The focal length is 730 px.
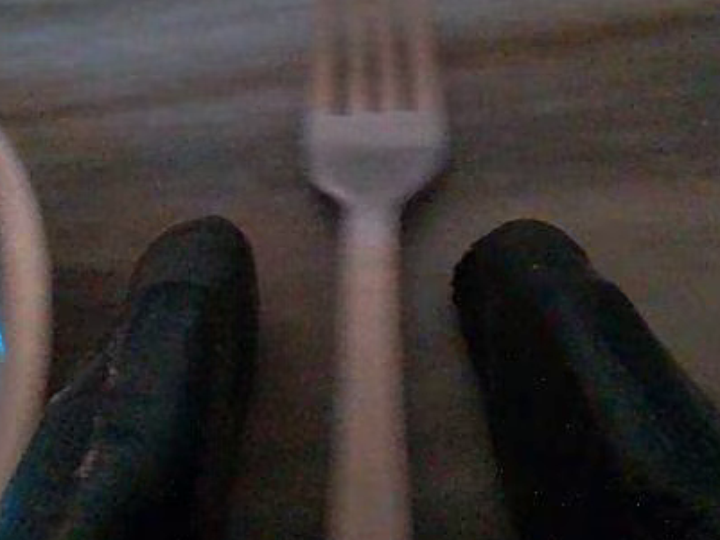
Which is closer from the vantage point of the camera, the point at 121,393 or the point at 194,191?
the point at 121,393

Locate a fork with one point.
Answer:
(370, 149)

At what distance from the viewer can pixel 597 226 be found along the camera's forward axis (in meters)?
0.10

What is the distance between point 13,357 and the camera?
3.27 inches

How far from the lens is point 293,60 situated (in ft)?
0.43

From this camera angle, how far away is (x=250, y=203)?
113 millimetres

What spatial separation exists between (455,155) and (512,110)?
13mm

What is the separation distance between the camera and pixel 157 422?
0.06 m

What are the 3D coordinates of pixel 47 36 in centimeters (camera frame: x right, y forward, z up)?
(-6.4, 14.1, 4.8)

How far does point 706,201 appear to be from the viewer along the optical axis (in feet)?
0.35

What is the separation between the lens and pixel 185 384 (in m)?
0.07

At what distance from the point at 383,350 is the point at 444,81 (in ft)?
0.17

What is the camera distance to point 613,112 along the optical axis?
0.382ft

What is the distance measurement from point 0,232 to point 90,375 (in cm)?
3.3

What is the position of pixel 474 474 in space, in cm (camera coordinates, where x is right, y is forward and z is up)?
(1.3, 8.7, -2.3)

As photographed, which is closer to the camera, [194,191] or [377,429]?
[377,429]

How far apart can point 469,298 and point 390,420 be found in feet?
0.07

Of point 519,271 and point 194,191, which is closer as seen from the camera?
point 519,271
